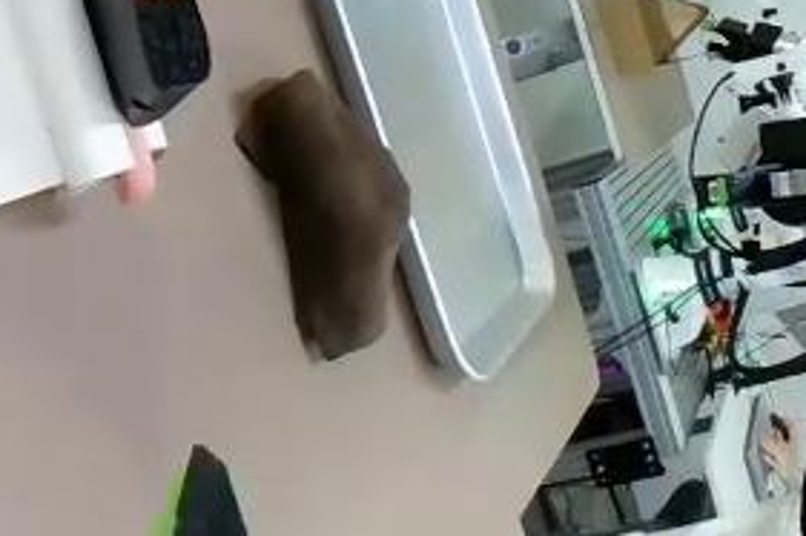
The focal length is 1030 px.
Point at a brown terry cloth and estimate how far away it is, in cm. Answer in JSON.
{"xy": [345, 196], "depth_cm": 60.6}
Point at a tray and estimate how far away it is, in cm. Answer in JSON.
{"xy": [394, 1], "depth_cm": 86.8}
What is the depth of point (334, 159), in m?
0.607
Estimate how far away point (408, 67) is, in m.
0.868
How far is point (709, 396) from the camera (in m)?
2.417
